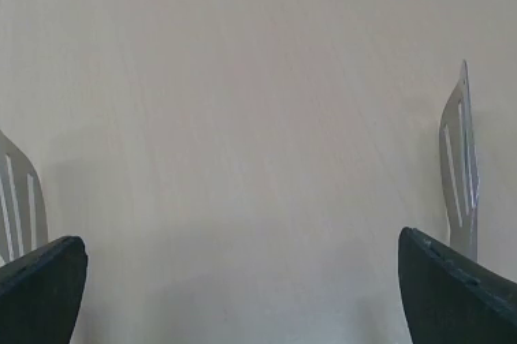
The slotted metal utensil near (17, 204) lies roughly 10.6 cm from the fingertips.
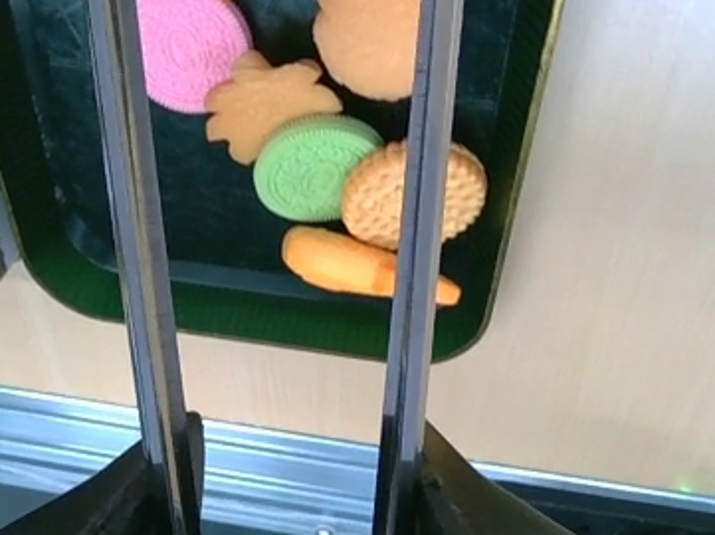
The pink cookie near (193, 30) lies roughly 14.8 cm from the fingertips.
